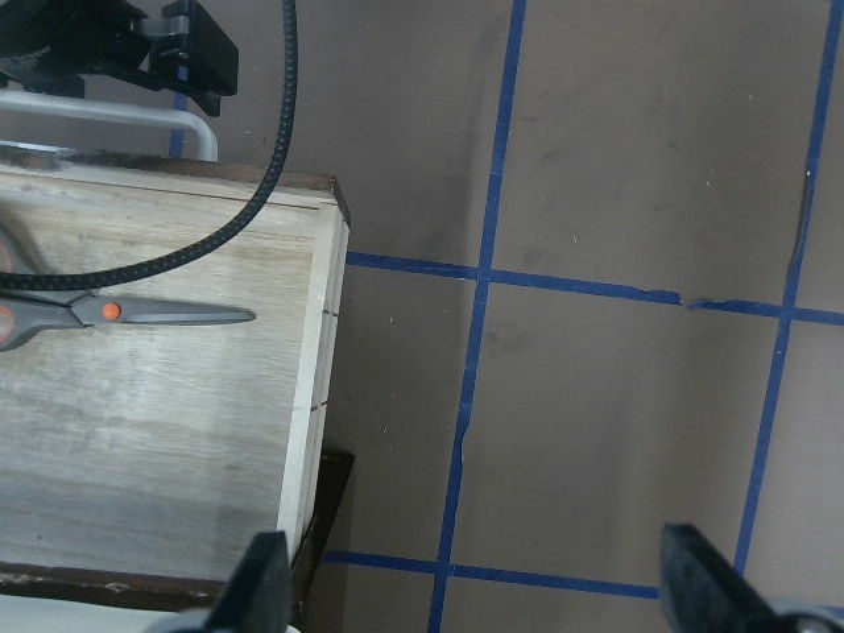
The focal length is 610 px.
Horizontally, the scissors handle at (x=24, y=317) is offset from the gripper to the left.
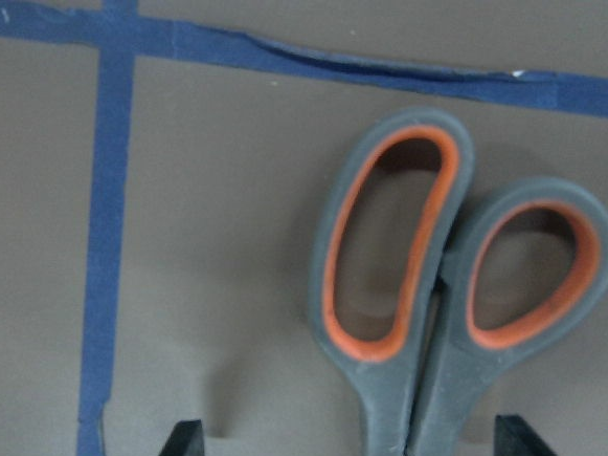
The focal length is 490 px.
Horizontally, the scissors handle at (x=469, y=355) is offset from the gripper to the right.
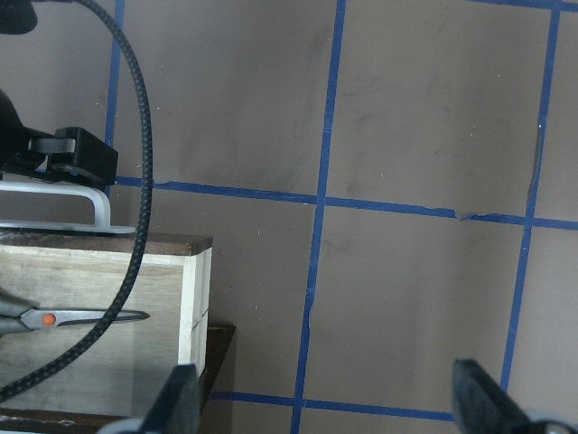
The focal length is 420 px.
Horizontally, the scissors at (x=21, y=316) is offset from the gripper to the left.
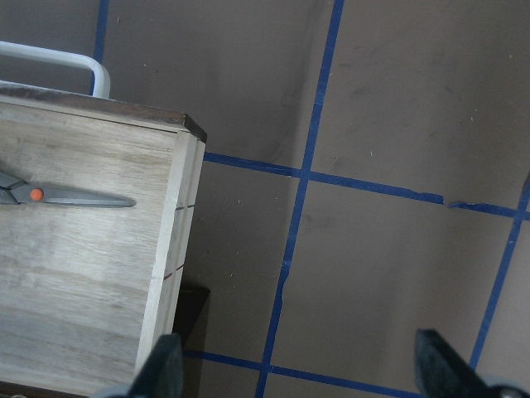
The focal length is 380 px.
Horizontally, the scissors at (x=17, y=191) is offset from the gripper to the left.
